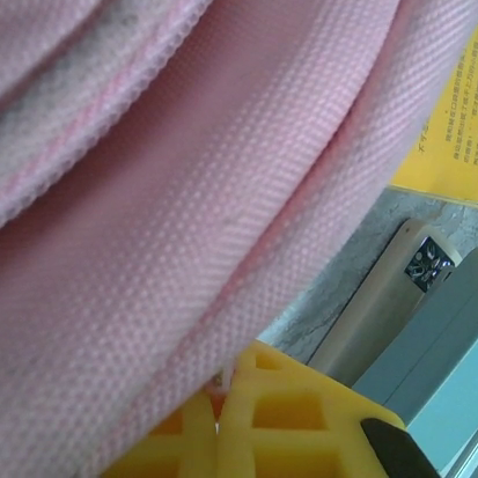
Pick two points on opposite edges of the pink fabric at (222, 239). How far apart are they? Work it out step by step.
Actual size ≈ 3.1 cm
Opposite edges: (115, 126), (283, 303)
Size in pixels = √((283 - 115)² + (303 - 126)²) = 244 px
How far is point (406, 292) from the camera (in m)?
0.217
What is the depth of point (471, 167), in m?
0.215
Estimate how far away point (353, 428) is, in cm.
6.0
